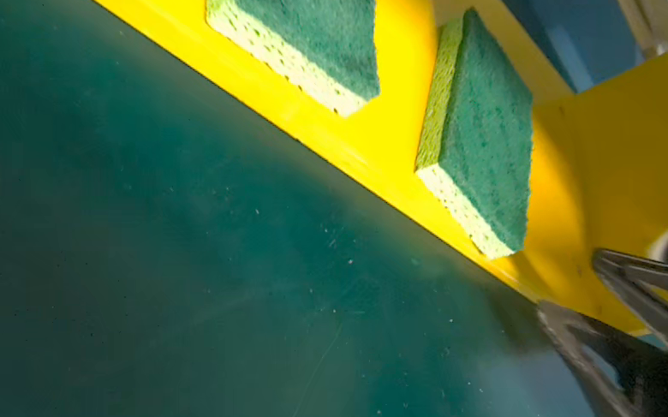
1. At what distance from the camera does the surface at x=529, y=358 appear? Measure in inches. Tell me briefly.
I'd say 13.2 inches.
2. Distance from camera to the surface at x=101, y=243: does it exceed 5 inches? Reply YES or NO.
YES.
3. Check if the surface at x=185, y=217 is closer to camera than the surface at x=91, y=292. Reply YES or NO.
NO.
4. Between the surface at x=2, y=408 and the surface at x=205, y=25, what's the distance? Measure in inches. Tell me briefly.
5.2 inches or so.
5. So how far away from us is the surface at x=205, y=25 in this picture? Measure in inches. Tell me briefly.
It's about 8.1 inches away.
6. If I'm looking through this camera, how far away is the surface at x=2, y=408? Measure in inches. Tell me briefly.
Depth: 5.2 inches.
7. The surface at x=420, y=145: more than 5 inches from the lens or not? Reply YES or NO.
YES.
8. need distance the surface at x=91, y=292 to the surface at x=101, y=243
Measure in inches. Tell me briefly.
About 0.6 inches, straight-line.
